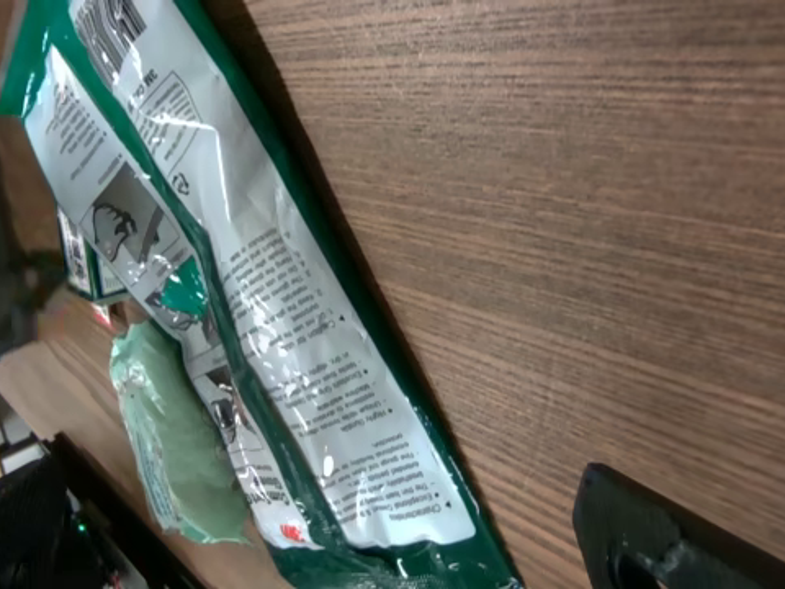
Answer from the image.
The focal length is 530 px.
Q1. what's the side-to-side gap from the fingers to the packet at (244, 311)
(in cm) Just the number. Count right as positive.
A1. -2.7

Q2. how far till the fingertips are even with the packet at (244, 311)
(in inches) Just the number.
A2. 3.8

